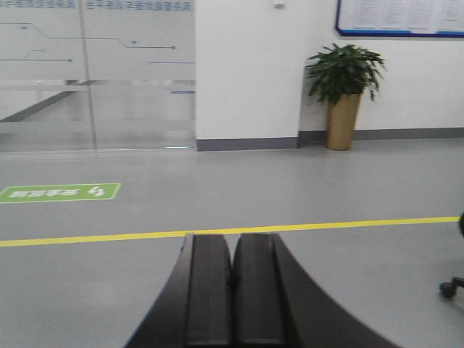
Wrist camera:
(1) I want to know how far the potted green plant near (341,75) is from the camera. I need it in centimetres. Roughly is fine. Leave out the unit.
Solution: 303
